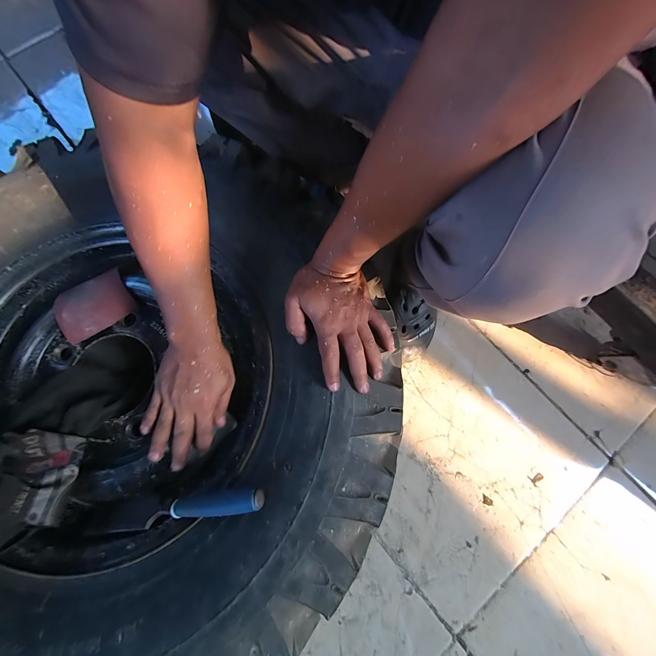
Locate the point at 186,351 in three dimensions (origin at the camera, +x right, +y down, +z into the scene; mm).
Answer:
(-164, 27, 332)

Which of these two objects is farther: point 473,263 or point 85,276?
point 85,276

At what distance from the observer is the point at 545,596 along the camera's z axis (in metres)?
0.467

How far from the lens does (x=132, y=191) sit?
0.245m

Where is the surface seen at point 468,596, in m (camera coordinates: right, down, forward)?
(0.230, 0.440, 0.469)

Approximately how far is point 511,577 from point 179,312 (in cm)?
65.2

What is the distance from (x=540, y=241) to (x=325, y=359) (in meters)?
0.224

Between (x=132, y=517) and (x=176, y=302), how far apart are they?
0.882ft

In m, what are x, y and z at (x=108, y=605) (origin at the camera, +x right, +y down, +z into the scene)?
(-0.231, 0.291, 0.301)

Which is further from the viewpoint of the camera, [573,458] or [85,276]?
[573,458]

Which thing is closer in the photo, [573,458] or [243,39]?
[243,39]

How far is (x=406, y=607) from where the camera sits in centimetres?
46.4

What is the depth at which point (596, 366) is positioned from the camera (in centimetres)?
55.6

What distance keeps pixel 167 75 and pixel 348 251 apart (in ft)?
0.626

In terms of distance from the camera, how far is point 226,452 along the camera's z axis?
379mm

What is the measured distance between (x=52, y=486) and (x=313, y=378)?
12.56 inches

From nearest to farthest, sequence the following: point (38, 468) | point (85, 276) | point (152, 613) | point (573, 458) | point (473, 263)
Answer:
1. point (473, 263)
2. point (152, 613)
3. point (38, 468)
4. point (85, 276)
5. point (573, 458)

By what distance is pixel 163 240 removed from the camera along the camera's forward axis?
0.270 m

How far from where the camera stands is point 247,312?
15.99 inches

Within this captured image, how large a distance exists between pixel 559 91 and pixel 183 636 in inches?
19.85

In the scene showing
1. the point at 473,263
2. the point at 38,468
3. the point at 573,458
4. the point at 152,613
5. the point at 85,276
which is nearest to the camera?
the point at 473,263

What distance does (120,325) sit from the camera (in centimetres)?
41.5

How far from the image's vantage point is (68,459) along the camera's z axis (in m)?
0.347
